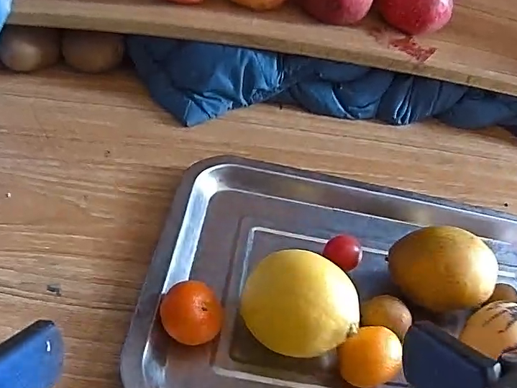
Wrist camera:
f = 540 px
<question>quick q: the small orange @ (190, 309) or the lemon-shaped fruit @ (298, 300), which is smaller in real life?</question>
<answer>The small orange.</answer>
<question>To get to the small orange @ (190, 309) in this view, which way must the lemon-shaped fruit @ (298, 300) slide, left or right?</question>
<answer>Left.</answer>
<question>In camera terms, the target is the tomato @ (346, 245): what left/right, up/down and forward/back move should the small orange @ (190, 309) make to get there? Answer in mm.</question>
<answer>Right: 92 mm; up: 27 mm; forward: 61 mm.</answer>
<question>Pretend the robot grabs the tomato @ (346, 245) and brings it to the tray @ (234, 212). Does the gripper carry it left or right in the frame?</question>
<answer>Left.</answer>
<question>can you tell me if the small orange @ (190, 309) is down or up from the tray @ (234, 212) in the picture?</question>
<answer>Down.</answer>
